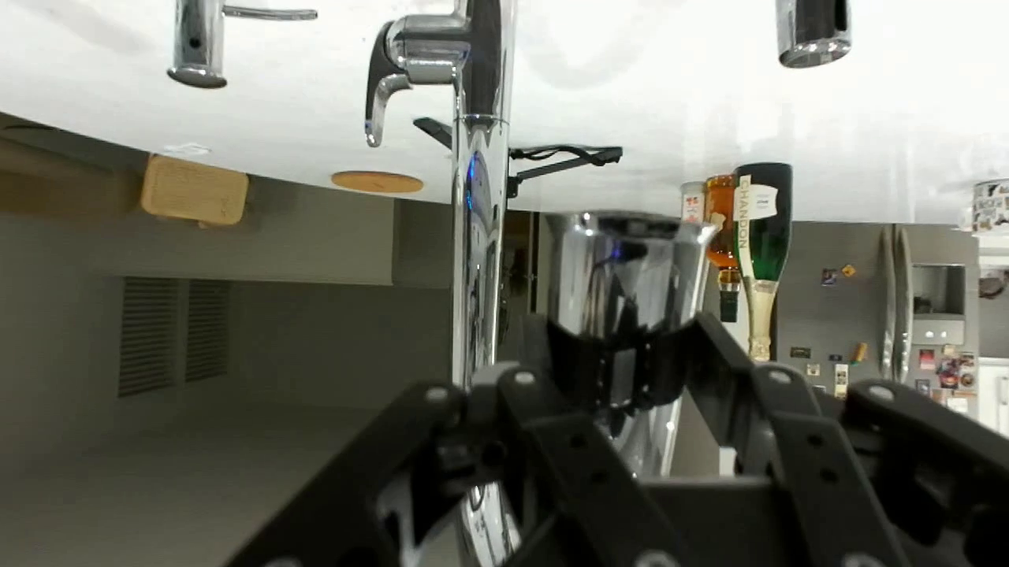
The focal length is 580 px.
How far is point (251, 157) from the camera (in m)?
1.070
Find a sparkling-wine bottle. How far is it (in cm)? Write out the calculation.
Pixel: (761, 215)
Endpoints: (738, 261), (785, 262)
Apparent size = sqrt((785 - 738)^2 + (262 - 261)^2) = 47 px
Physical size ≈ 7.8 cm
Distance = focal length * physical size / apparent size = 580 * 7.8 / 47 = 96.3 cm
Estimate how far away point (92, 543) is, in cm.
356.9
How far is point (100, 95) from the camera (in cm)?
72.4
